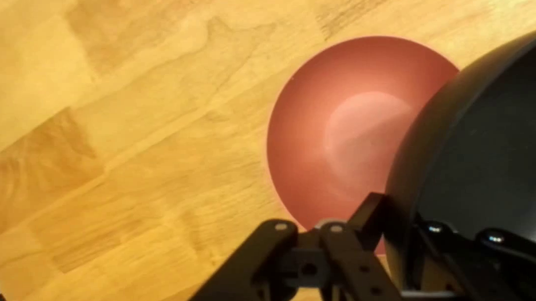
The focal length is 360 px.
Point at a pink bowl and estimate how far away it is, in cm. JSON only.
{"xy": [355, 96], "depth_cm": 33.2}
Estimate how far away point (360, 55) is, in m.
0.285
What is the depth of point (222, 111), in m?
0.357
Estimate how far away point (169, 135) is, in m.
0.371
